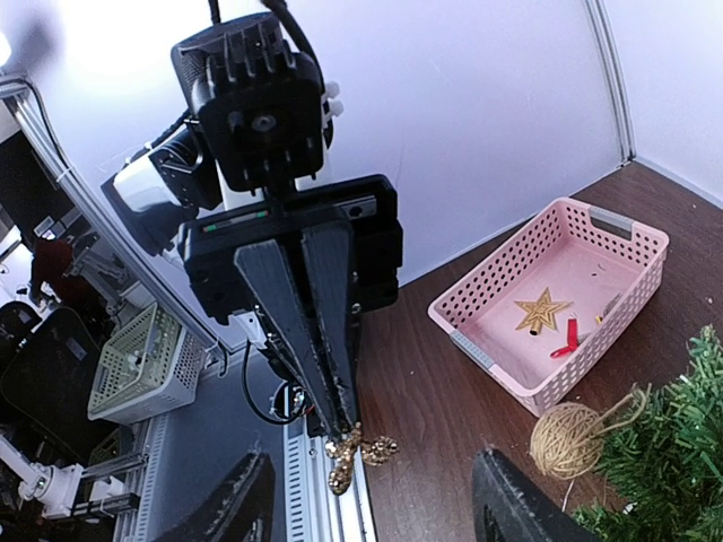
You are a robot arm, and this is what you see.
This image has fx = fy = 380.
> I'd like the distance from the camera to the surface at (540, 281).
55.8 cm
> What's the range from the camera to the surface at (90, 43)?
44.7 cm
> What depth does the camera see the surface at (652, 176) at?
59.2 cm
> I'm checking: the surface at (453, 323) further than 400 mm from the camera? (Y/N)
Y
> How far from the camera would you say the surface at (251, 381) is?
71.3 cm
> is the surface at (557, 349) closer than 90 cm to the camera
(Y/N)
Y
